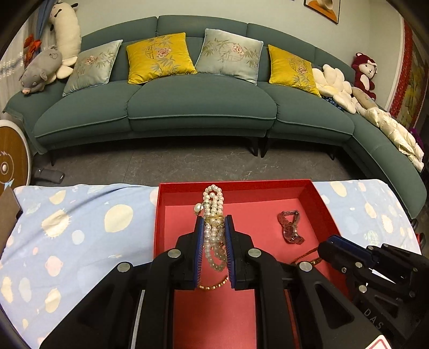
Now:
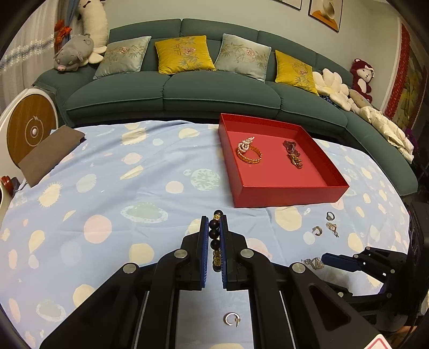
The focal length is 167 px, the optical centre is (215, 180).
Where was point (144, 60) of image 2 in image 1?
[113, 69]
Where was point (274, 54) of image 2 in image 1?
[267, 50]
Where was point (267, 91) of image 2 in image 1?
[259, 96]
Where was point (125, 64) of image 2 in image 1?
[93, 77]
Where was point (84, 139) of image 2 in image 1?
[20, 214]
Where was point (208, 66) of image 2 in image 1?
[187, 69]
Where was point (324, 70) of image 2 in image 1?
[325, 66]
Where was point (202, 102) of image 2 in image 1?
[175, 119]
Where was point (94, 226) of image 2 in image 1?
out of view
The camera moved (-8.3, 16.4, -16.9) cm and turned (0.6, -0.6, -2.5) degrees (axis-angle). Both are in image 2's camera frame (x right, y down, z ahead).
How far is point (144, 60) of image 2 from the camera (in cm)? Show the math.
Same point in image 1: (113, 69)
Lens distortion: too large to triangulate
Estimated depth ≈ 97.7 cm
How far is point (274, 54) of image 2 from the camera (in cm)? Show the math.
Same point in image 1: (267, 50)
Lens distortion: too large to triangulate
Estimated depth ≈ 111.7 cm
